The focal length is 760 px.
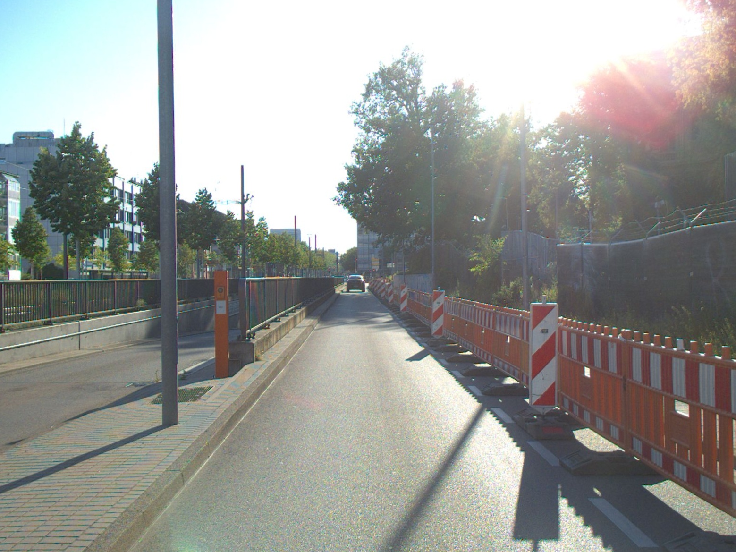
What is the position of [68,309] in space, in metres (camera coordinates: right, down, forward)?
(-7.53, 0.82, 19.29)

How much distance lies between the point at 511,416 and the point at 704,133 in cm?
2901

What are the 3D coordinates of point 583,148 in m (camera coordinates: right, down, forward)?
(15.04, -8.49, 53.01)

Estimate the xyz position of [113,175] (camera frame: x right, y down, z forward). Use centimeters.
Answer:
(-809, -304, 2430)

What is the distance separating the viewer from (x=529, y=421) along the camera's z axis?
26.1ft

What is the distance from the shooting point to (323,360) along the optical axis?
14.6 meters

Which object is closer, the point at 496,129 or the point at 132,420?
the point at 132,420

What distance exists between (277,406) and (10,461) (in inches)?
136

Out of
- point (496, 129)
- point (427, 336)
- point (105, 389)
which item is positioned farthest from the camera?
point (496, 129)

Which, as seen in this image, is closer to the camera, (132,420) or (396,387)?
(132,420)

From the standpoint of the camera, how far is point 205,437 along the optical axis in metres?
6.76

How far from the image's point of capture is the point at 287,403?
932cm

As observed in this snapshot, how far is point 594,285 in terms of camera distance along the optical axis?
20925 millimetres

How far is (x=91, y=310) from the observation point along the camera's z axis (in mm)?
20955

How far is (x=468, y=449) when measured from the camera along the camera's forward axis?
6.99m

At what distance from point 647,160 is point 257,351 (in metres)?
51.9

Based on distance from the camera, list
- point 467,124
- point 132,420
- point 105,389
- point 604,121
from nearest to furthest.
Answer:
point 132,420
point 105,389
point 604,121
point 467,124

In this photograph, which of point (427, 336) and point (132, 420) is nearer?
point (132, 420)

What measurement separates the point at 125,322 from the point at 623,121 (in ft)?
127

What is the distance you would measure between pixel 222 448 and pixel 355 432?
4.68ft

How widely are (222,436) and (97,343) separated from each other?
49.1ft

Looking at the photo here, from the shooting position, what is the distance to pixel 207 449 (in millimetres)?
6404

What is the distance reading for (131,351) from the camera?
19.7 metres
